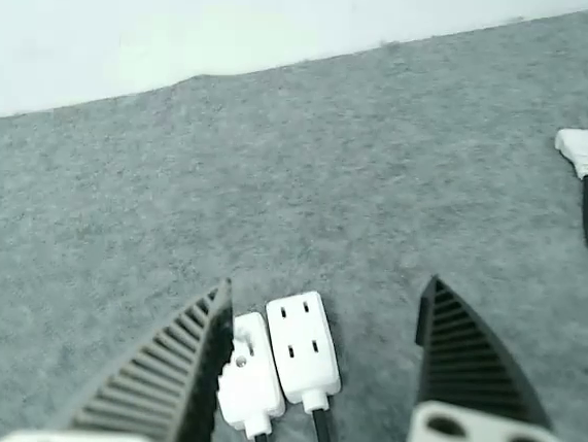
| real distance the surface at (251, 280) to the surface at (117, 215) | 12.3 centimetres |
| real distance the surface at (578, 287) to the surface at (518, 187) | 7.8 centimetres |
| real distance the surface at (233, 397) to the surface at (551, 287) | 17.2 centimetres |
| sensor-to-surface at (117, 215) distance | 33.3 centimetres |
